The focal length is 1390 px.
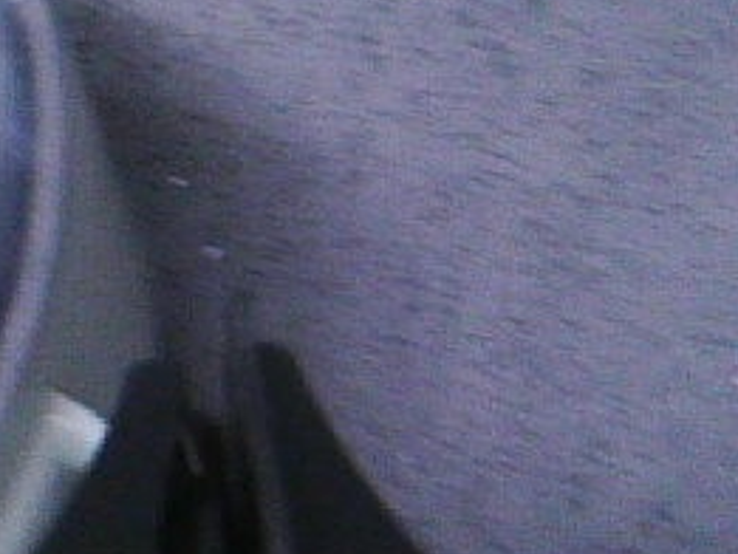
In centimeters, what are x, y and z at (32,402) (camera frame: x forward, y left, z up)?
(19.2, 4.6, -1.7)

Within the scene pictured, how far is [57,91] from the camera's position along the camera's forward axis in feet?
0.696

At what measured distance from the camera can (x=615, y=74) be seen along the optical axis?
376 mm

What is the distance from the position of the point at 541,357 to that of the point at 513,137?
5.9 cm

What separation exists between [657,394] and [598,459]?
2.2cm

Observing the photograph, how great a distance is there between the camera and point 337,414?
0.336 meters

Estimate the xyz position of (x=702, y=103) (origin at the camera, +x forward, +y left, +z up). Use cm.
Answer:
(37.3, -8.6, 4.6)

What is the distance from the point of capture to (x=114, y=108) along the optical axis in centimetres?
36.6

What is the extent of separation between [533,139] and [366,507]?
0.283 meters

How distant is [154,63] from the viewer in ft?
1.220

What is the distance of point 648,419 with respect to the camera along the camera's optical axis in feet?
1.115

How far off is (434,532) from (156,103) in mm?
130

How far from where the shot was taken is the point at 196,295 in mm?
346

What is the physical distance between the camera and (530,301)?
1.147 feet

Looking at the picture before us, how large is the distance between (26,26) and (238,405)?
5.02 inches

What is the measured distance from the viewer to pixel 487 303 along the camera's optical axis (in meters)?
0.349

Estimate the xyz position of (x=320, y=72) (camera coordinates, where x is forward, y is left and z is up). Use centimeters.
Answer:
(37.3, 1.2, 5.5)
